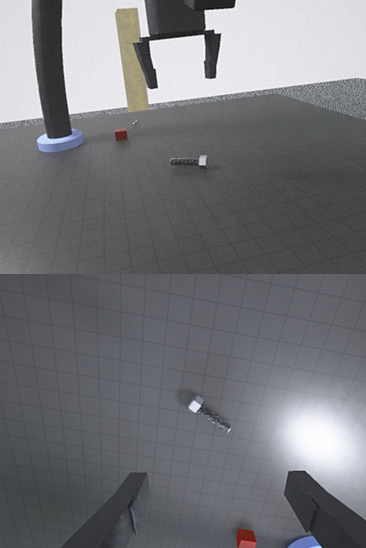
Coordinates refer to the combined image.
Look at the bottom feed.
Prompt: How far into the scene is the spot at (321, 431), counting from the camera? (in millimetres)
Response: 224 mm

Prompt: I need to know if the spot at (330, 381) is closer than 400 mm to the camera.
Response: yes

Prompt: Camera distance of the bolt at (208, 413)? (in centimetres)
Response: 22.1 cm

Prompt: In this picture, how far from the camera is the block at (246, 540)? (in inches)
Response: 10.6 in

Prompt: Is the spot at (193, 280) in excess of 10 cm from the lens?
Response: yes

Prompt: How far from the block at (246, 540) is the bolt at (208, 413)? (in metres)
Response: 0.214 m

